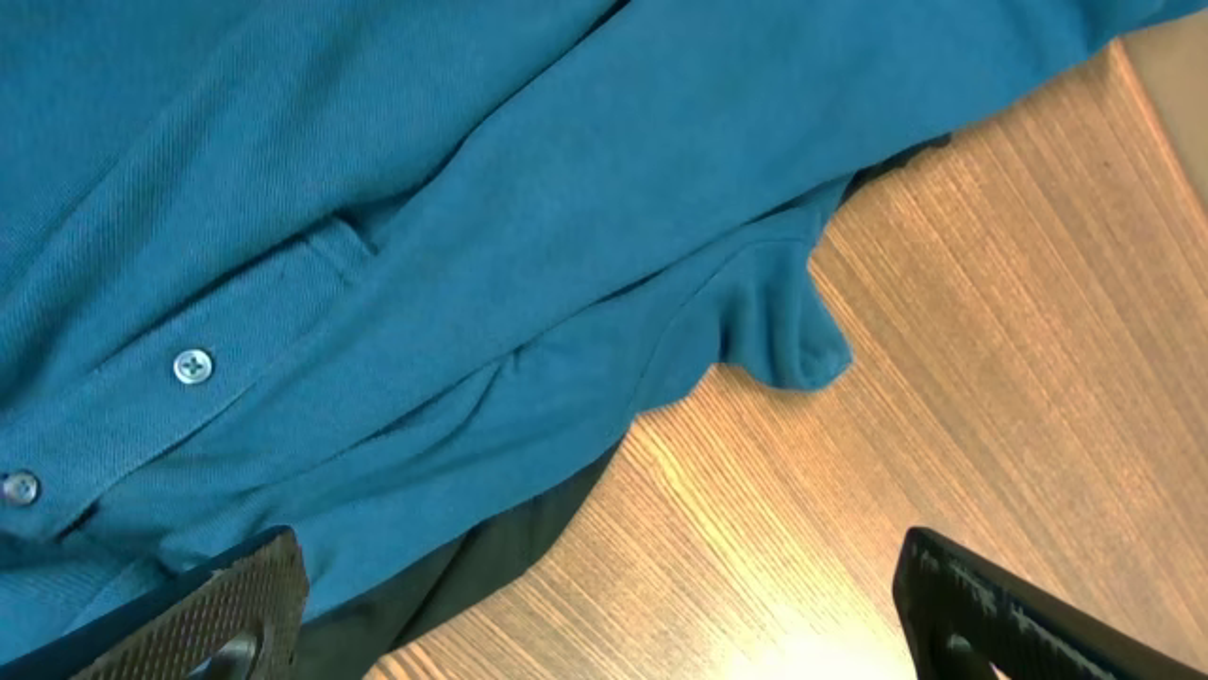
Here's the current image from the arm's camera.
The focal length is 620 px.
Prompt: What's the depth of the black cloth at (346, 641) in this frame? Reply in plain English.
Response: The camera's distance to the black cloth at (346, 641) comes out to 22.9 cm.

